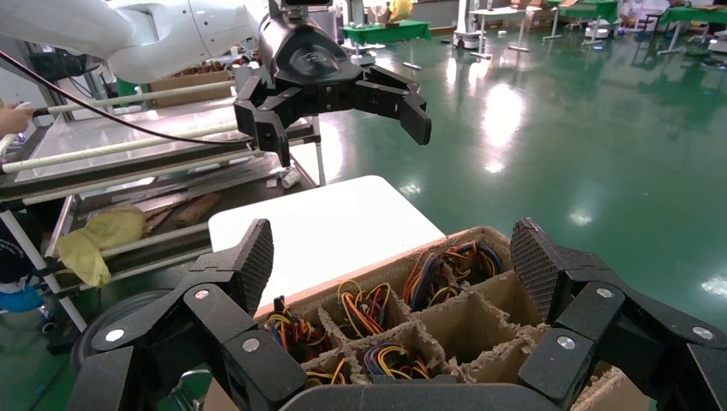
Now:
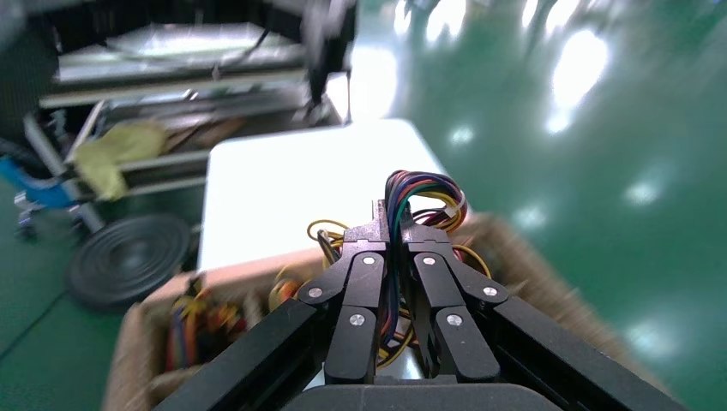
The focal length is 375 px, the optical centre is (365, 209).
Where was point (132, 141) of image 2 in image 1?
[114, 226]
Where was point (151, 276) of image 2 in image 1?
hidden
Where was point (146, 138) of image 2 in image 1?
[127, 222]
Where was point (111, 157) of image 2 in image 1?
[95, 245]
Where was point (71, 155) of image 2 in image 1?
[51, 249]
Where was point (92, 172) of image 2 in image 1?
[74, 263]
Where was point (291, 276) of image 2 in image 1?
[347, 290]
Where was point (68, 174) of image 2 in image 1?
[48, 269]
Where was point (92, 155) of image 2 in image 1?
[73, 245]
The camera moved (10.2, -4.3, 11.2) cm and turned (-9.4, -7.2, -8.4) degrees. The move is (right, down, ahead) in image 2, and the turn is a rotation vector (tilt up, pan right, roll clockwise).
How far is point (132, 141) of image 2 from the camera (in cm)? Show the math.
In image 1: (114, 226)
Lens distortion: small
Without the rotation = (114, 226) rotated by (9.4, 7.2, 8.4) degrees = (179, 134)
Disparity in x = 179 - 132 = 47 px
Pixels from centre = 179 - 365 = -186 px
Depth = (focal length * move right - pixels from centre * move ahead) / disparity = (375 * 10.2 - (-186) * 11.2) / 47 = (3825 - (-2083.2)) / 47 = 5908.2 / 47 = 125.7 cm
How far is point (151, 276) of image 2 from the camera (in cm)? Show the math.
In image 1: hidden, so can't triangulate
Depth ~ 91.6 cm
